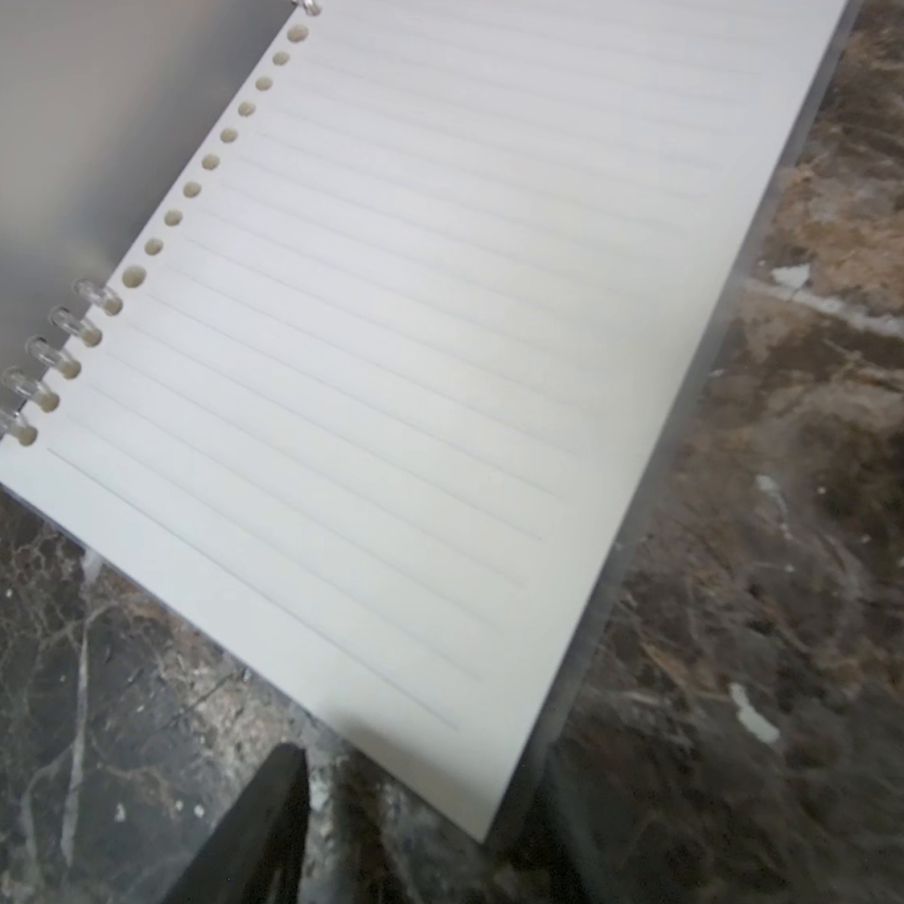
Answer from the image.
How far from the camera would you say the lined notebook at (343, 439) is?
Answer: Maybe 124 mm.
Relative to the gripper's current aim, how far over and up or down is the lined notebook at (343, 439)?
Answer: Just 19 mm to the left and 37 mm up.
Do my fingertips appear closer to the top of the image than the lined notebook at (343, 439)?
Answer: No.
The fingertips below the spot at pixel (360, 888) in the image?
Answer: No.
